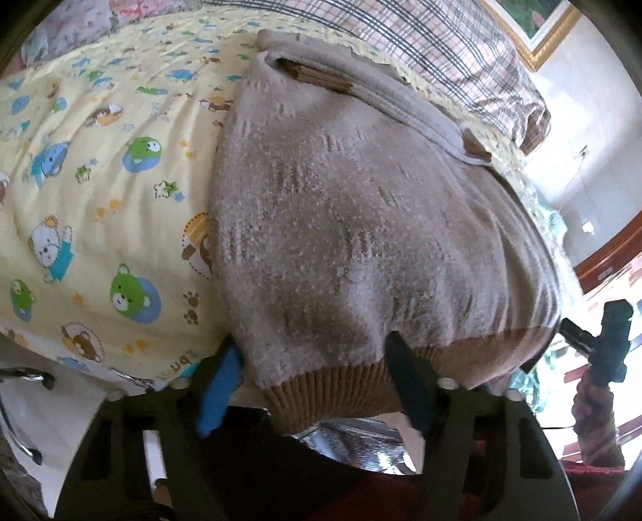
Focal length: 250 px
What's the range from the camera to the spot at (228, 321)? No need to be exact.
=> 10 centimetres
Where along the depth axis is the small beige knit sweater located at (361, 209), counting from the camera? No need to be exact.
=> 13 centimetres
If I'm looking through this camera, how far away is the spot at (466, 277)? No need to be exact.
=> 15 centimetres
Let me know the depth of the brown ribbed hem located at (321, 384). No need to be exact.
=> 11 centimetres
